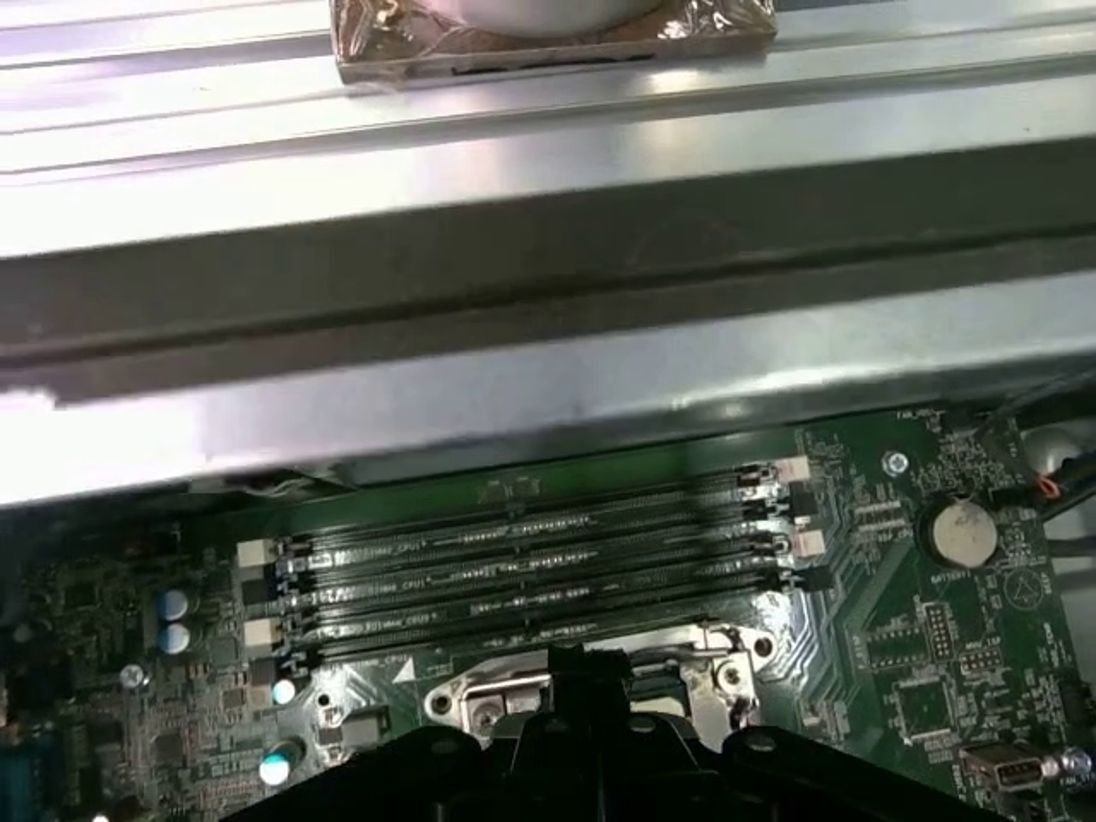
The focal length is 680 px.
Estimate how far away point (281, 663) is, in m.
0.180
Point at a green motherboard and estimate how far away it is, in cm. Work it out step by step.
Position in the image: (214, 637)
Edge pixels: (24, 620), (1062, 609)
Apparent size = sqrt((1062 - 24)^2 + (620 - 609)^2) = 1038 px
Physical size ≈ 30.7 cm
Distance = focal length * physical size / apparent size = 680 * 30.7 / 1038 = 20.1 cm
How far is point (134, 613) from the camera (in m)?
0.191
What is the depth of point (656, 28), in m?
0.245
